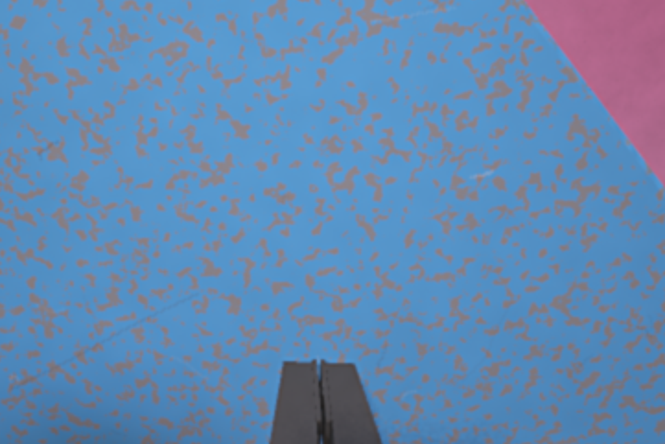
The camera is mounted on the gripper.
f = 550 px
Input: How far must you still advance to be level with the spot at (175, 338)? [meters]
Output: approx. 0.020 m
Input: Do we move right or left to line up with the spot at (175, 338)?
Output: left
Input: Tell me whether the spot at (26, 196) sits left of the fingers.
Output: yes
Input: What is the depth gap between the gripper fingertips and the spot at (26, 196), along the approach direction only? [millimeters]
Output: approx. 19 mm
